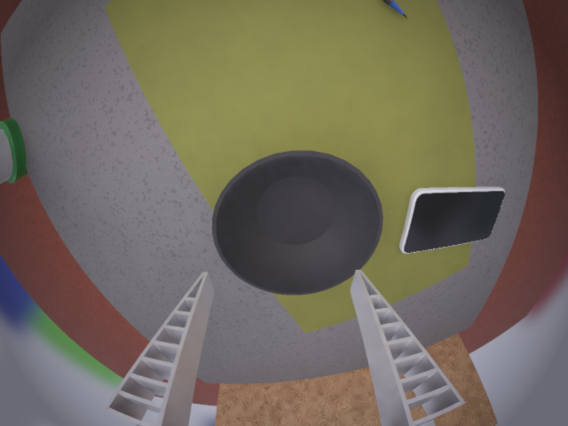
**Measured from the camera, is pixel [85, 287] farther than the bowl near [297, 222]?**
Yes

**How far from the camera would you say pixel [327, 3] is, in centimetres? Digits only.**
10.8

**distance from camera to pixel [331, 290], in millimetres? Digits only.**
242

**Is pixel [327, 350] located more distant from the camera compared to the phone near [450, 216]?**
Yes

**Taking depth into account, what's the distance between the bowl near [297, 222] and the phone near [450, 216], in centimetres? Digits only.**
16.0

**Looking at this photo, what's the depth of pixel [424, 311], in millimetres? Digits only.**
286

